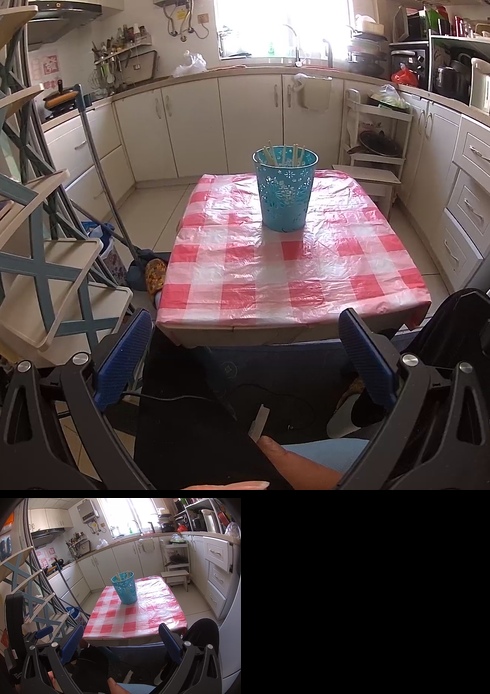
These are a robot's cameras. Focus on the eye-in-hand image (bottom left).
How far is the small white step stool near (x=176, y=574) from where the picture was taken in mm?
977

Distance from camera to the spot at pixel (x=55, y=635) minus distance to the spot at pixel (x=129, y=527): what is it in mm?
-1039

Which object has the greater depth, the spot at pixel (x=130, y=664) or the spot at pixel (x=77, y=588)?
spot at pixel (x=77, y=588)

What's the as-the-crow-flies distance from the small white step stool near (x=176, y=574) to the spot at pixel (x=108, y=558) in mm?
1047

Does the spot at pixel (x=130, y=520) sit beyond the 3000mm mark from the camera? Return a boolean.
false

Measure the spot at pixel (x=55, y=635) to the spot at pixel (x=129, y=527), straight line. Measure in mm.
2040

